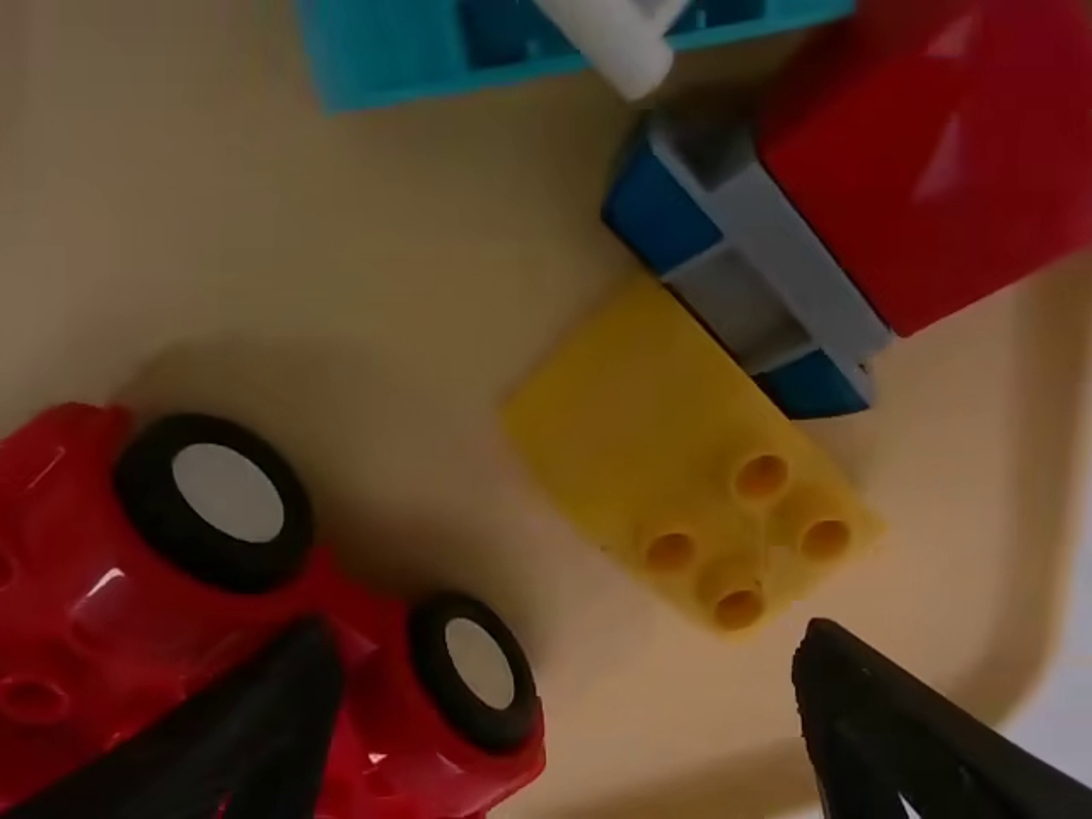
The yellow block at (657, 451) — how wide is it in reality? roughly 3.1 cm
Need the yellow block at (657, 451)'s length. I'd guess 5.2 cm.
What's the depth of the red car at (103, 656) in this frame? The camera is 7.6 cm from the red car at (103, 656).
